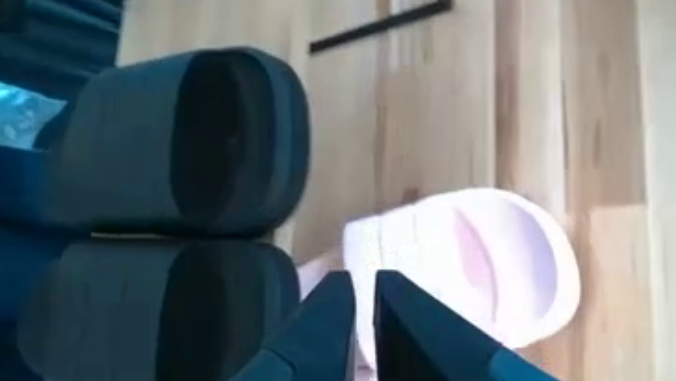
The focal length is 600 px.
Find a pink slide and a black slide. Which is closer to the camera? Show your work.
Pink slide: pixel (478, 246), depth ~ 35.2 cm
Black slide: pixel (181, 153), depth ~ 28.9 cm
Depths: 28.9 < 35.2
Closer to the camera: black slide
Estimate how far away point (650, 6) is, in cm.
33.9
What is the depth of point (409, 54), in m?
0.45
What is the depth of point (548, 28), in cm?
37.9
